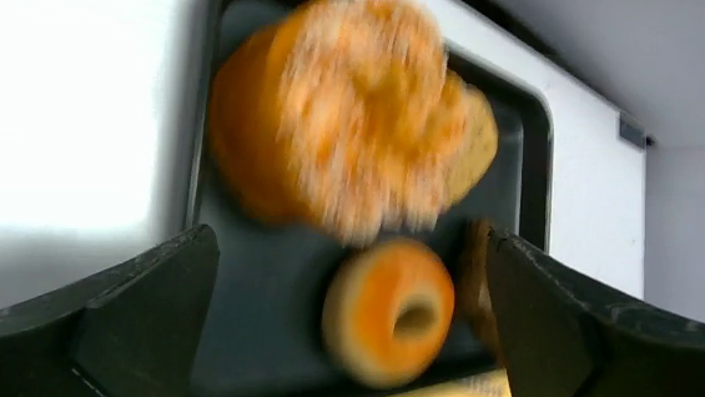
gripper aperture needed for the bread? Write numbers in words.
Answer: nine centimetres
